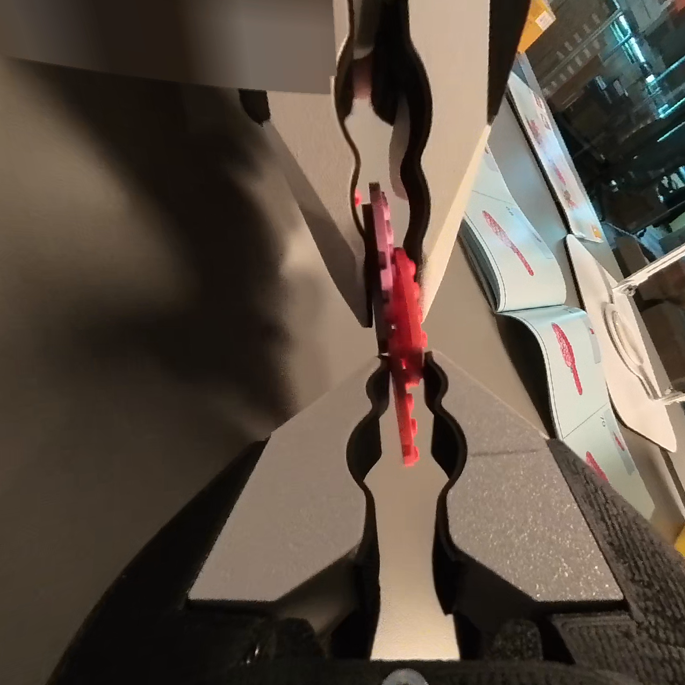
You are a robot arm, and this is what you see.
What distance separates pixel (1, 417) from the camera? ~108 mm
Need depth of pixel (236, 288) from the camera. ~163 mm
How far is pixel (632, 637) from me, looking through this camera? ~49 mm
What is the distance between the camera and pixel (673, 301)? ~2622 mm
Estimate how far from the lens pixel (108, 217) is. ~147 mm
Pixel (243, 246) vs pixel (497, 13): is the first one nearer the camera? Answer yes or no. No
